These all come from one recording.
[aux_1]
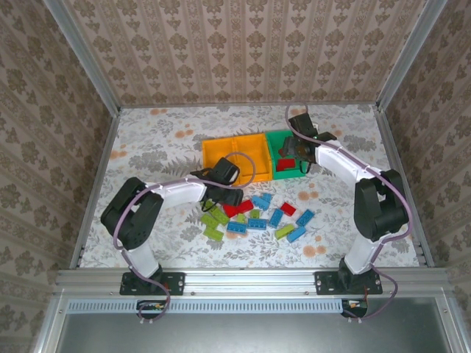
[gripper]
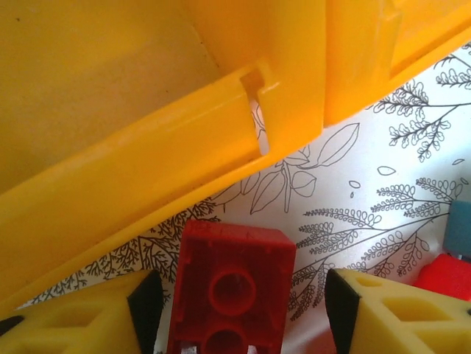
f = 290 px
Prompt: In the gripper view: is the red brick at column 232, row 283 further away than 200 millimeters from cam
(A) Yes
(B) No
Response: (B) No

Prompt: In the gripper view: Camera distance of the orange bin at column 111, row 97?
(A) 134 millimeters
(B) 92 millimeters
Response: (B) 92 millimeters

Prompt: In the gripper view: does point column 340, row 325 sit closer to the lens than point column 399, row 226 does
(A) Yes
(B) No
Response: (A) Yes

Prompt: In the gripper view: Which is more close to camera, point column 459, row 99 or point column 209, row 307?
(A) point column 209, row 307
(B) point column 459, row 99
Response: (A) point column 209, row 307

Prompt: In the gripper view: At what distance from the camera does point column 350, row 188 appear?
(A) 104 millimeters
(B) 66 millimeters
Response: (A) 104 millimeters

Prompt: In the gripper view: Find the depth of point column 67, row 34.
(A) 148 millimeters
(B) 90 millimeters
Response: (B) 90 millimeters

